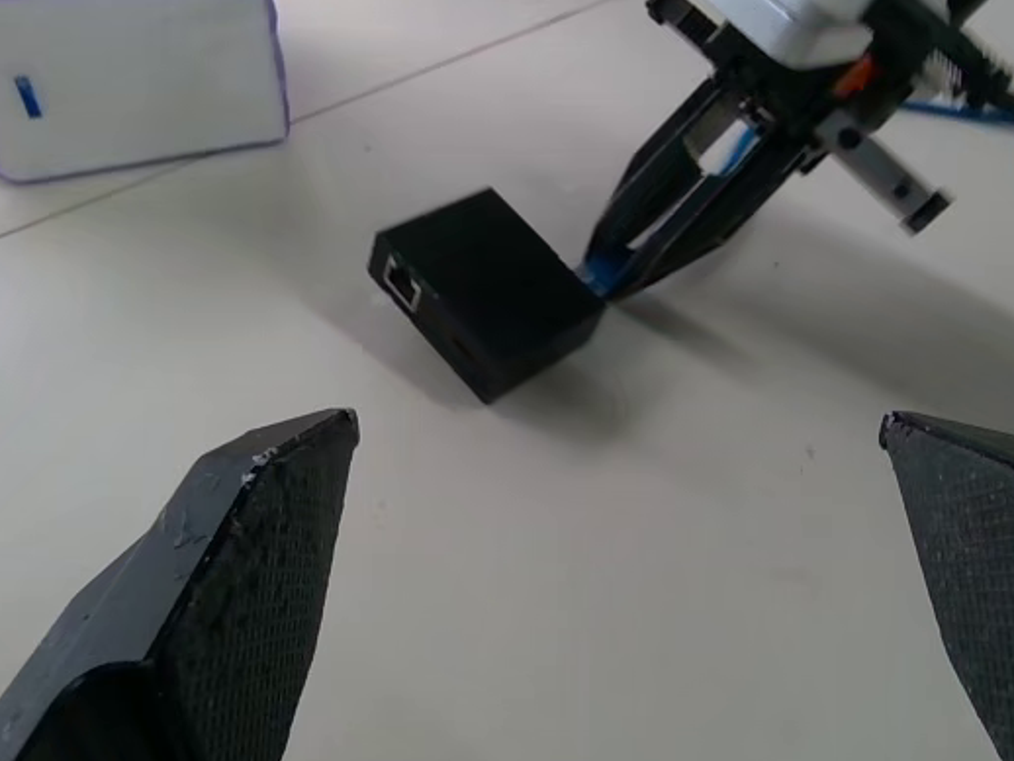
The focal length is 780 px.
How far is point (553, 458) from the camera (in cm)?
21.4
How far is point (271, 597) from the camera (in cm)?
7.3
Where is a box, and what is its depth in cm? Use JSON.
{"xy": [492, 292], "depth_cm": 22.9}
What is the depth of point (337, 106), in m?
0.320
